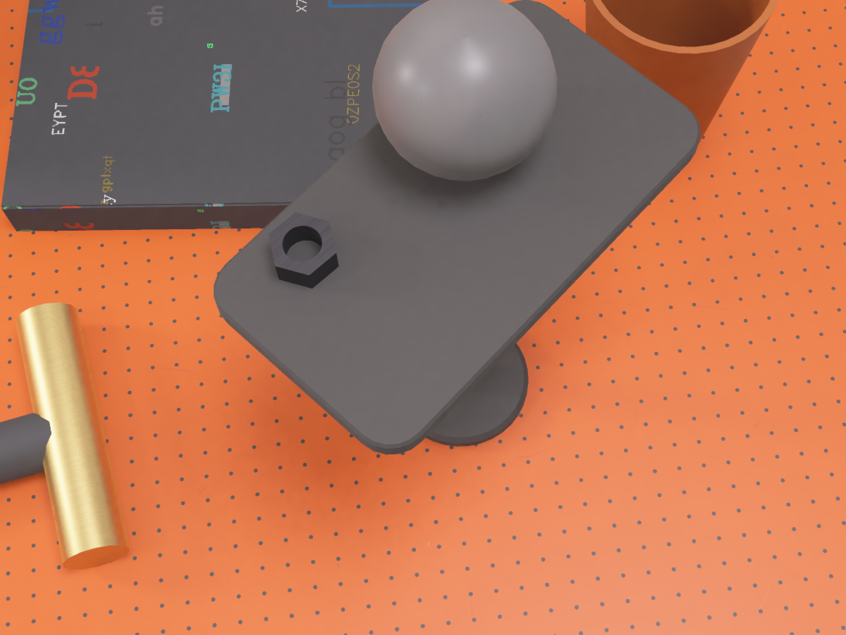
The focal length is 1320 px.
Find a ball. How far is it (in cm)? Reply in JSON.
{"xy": [464, 88], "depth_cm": 37.8}
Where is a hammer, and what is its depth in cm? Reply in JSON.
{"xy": [65, 438], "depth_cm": 53.7}
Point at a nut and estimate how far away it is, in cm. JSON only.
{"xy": [295, 234], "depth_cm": 41.3}
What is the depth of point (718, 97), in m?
0.552
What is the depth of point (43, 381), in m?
0.548
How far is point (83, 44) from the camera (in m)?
0.617
